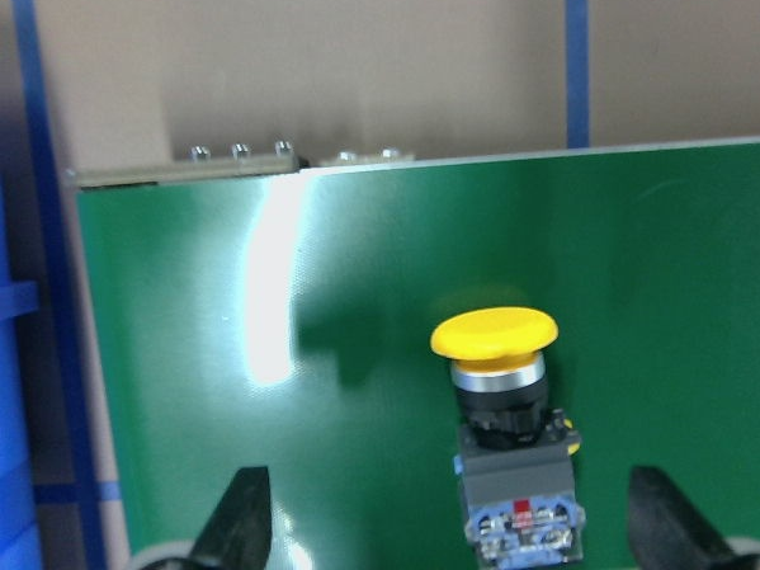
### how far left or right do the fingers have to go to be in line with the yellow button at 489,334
right 0.015 metres

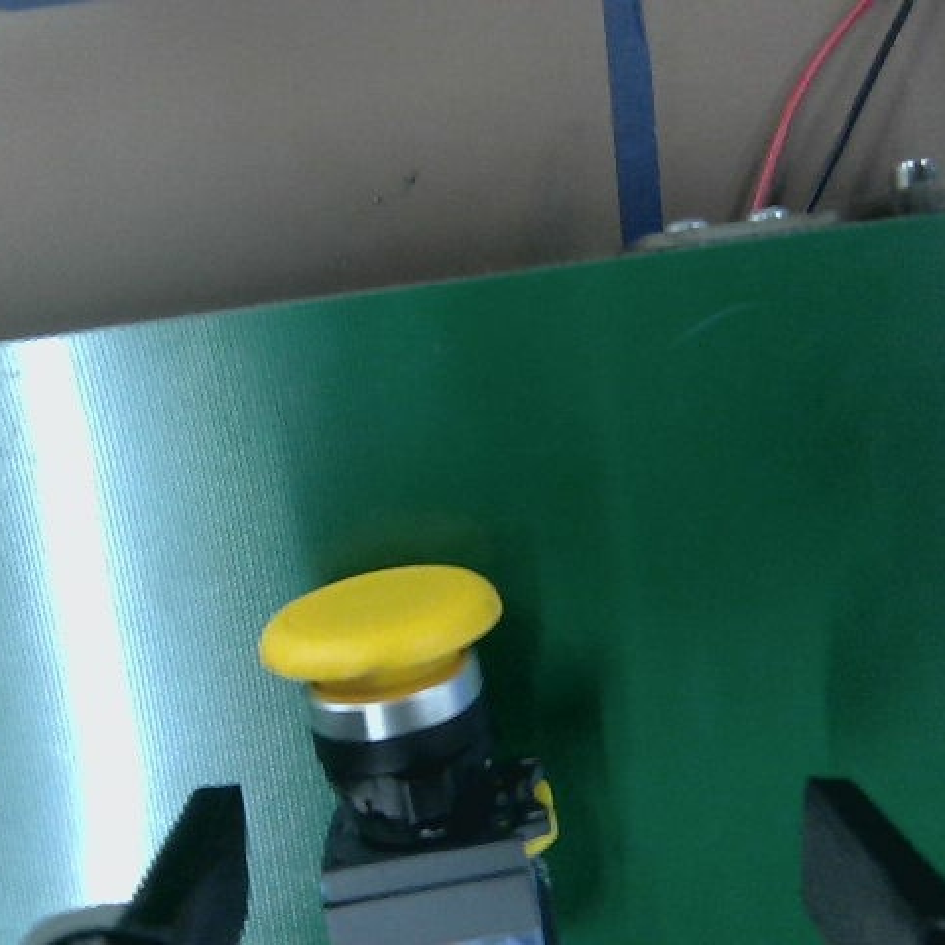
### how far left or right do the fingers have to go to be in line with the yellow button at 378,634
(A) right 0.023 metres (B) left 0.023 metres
(B)

